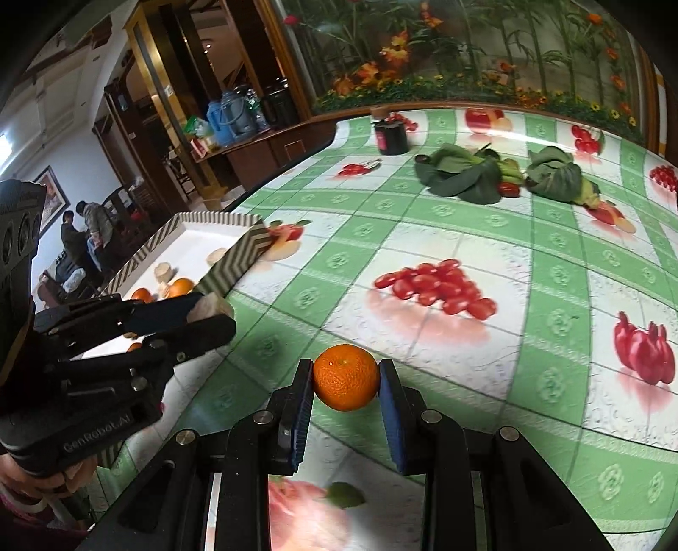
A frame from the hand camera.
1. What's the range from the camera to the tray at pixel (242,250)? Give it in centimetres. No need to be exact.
26 centimetres
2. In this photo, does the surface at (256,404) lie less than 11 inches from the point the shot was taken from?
yes
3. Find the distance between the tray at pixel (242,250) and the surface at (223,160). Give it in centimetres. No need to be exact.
198 centimetres
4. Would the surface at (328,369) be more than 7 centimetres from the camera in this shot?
yes
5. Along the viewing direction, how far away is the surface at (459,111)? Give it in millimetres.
354 millimetres
